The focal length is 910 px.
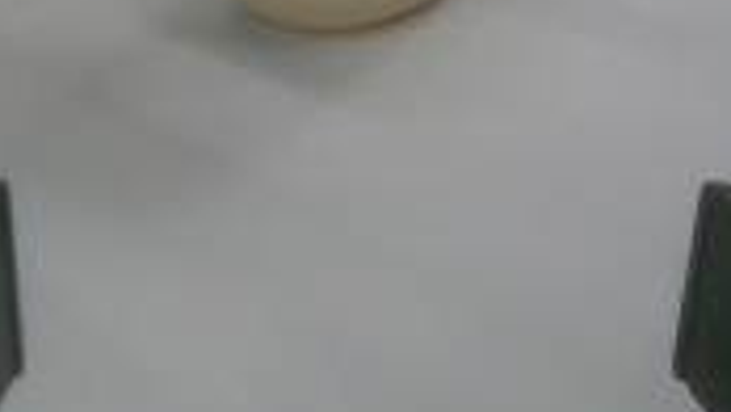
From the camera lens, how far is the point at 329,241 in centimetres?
27.0

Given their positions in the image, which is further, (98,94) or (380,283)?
(98,94)

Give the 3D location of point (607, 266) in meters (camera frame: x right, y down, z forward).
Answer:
(0.063, 0.016, 0.252)

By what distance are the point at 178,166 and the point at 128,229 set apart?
31mm

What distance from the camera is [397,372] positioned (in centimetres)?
23.3

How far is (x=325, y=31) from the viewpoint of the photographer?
355 mm

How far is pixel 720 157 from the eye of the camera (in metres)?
0.279

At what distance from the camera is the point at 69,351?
0.815 ft

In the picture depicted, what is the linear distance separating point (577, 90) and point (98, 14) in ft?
0.671

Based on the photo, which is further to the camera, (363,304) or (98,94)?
(98,94)

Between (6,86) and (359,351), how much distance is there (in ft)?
0.654

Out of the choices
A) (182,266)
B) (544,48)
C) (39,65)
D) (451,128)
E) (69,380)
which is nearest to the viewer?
(69,380)

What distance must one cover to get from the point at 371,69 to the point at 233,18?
0.240 feet

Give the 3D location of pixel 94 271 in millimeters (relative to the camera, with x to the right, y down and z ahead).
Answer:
(-82, 20, 270)

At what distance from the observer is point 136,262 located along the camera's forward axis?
27.1 cm

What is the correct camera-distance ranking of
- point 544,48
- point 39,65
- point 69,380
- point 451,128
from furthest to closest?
1. point 39,65
2. point 544,48
3. point 451,128
4. point 69,380

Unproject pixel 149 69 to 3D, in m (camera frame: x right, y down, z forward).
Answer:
(-0.085, -0.054, 0.348)

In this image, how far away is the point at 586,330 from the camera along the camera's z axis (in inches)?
9.34

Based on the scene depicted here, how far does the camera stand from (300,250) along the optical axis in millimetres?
269

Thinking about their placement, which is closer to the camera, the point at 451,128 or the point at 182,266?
the point at 182,266

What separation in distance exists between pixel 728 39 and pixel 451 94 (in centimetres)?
9.6

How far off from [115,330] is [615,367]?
132 mm

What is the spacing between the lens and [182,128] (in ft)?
1.047
